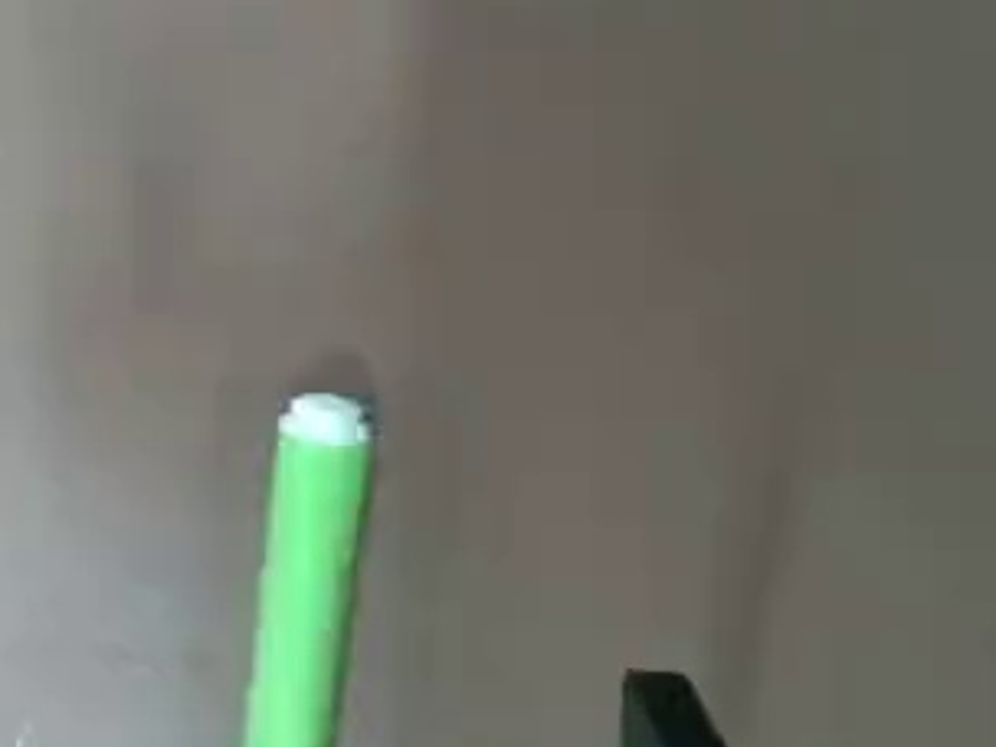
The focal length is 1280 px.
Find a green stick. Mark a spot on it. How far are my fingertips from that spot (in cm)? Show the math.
Where the fingertips would meet: at (269, 692), depth ≈ 15.6 cm
Green stick: at (299, 686), depth ≈ 20.0 cm
Ahead = object depth - fingertip depth = 20.0 - 15.6 = 4.4 cm
Right of the fingertips ≈ 0.2 cm
Down from the fingertips ≈ 1.3 cm
Straight-line distance = sqrt(ahead^2 + right^2 + down^2) = sqrt(4.4^2 + 0.2^2 + 1.3^2) = 4.6 cm
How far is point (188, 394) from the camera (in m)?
0.19
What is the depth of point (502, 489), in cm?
19.4
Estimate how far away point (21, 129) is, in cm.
18.8
